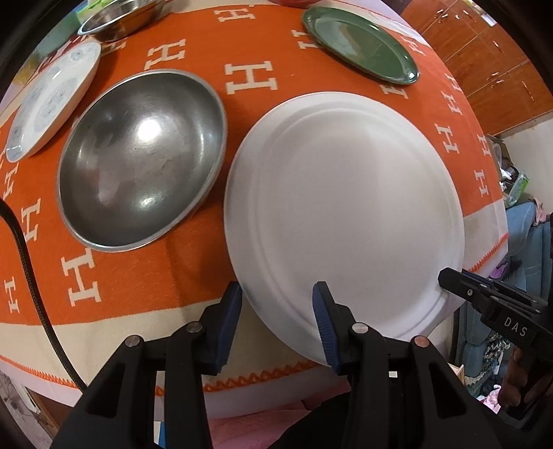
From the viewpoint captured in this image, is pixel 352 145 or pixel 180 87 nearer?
pixel 180 87

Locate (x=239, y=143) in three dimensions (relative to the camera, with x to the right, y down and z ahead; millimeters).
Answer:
(-29, -73, 158)

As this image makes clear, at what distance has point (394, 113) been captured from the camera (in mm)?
157

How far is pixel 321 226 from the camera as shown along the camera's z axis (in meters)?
0.149

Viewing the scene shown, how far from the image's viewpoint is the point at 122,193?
0.365ft

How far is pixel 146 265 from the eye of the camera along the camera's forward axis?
14.0 cm

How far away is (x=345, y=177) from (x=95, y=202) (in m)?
0.181

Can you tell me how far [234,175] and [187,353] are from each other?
10.6 centimetres

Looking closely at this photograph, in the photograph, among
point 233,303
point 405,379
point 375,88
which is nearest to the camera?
point 405,379

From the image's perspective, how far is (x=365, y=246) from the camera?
15.5 cm

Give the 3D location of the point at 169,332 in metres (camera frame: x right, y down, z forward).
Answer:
(-0.082, 0.076, 0.139)

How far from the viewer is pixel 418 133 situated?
0.155m

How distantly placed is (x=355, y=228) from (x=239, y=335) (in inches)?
4.67

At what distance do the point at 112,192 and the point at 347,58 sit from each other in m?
0.265

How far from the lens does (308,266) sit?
0.144 metres

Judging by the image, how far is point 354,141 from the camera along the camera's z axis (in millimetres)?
158

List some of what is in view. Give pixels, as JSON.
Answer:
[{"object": "orange tablecloth", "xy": [193, 51]}]

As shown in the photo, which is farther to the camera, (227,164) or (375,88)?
(375,88)
